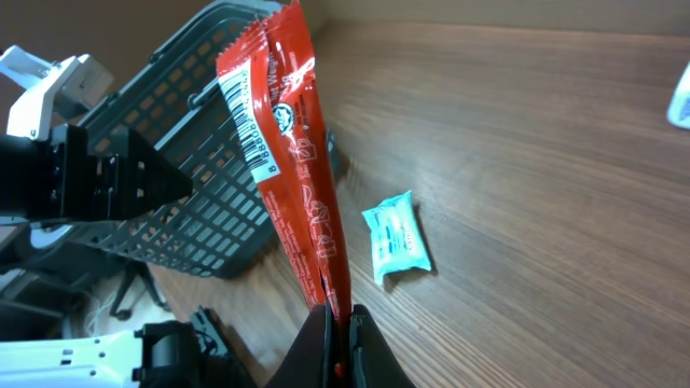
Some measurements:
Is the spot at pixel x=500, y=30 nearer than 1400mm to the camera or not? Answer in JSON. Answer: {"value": true}
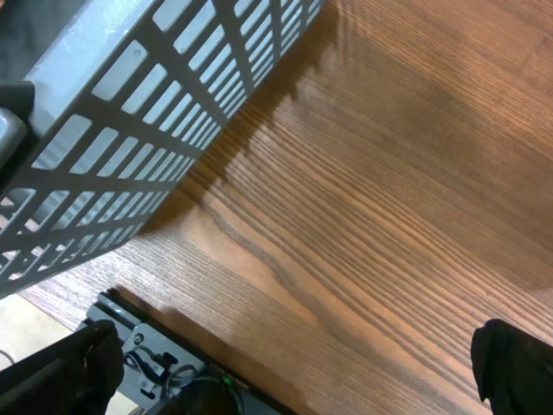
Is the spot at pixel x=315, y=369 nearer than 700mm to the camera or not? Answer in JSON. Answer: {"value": true}
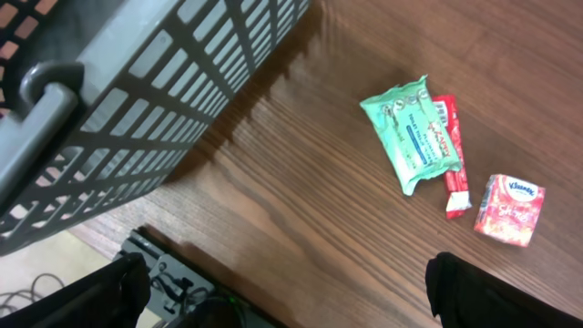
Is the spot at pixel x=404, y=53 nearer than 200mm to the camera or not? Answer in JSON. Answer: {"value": false}
